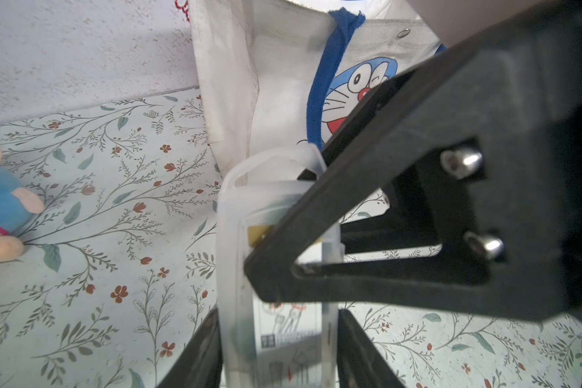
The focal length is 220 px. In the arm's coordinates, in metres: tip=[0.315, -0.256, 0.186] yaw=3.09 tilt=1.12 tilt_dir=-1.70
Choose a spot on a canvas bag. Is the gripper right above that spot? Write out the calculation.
Canvas bag: pixel (260, 39)
Where the gripper would land: (286, 321)
Offset right in the picture ≈ -0.025 m
Offset up in the picture ≈ 0.170 m
Picture right, in the arm's axes = (cos(yaw), sin(yaw)) = (cos(3.09), sin(3.09)) = (-0.999, 0.052)
Picture up, in the arm's axes = (-sin(yaw), cos(yaw)) = (-0.052, -0.999)
Move = offset right × picture right + offset up × picture up = -0.025 × (-0.999, 0.052) + 0.170 × (-0.052, -0.999) = (0.016, -0.171) m
Goal = tip + move = (0.315, -0.256) + (0.016, -0.171) = (0.331, -0.427) m
Length of the move = √(0.016² + (-0.171)²) = 0.172 m
Lined up (within 0.02 m)? 0.172 ≥ 0.02, so no
